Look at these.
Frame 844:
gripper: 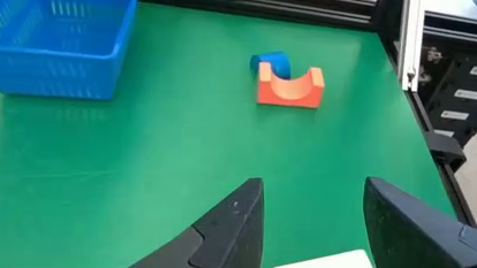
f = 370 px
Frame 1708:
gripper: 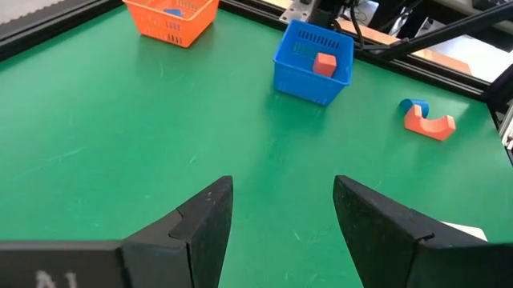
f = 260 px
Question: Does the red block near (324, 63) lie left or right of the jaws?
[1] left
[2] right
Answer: [2] right

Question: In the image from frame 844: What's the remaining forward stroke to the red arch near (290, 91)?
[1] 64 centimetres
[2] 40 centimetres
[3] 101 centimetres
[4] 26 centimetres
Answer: [4] 26 centimetres

